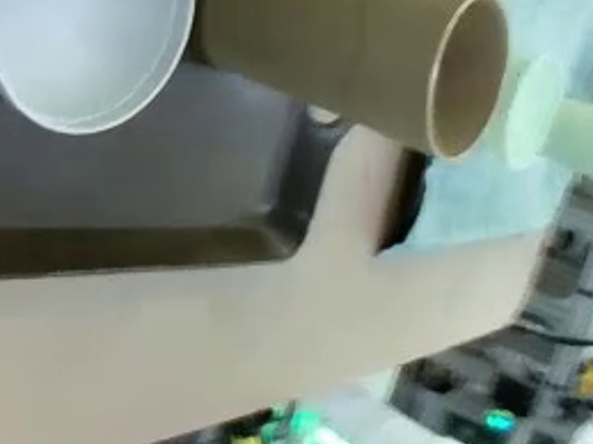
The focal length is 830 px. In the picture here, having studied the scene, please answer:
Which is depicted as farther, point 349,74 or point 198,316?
point 198,316

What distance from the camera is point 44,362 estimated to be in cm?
52.7

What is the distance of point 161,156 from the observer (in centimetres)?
55.0

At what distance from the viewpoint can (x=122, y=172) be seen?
52.2 centimetres

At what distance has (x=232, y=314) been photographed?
0.715 metres

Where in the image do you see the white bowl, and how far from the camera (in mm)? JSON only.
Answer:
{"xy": [83, 3], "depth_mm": 393}

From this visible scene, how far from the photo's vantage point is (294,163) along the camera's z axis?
2.141ft

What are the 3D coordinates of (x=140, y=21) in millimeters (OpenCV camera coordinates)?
(-80, -105, 420)

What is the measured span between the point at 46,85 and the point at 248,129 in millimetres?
261

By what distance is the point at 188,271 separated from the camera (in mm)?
637

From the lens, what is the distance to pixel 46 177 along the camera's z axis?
46.4 cm

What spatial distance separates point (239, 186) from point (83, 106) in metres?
0.263

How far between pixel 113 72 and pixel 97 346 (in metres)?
0.237

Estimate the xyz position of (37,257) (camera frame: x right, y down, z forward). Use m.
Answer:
(-0.148, 0.021, 0.462)

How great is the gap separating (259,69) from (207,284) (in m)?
0.240

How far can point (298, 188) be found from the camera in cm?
65.3

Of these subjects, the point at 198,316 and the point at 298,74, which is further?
the point at 198,316
